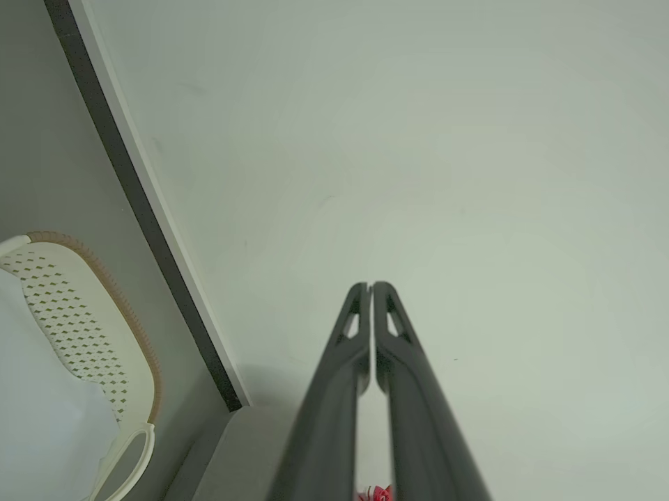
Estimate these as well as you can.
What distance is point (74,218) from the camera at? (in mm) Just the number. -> 561
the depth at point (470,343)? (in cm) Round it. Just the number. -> 72
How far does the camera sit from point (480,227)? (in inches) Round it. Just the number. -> 24
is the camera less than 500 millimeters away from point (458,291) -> No
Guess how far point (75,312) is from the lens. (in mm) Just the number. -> 450
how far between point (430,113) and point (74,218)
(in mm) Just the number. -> 585
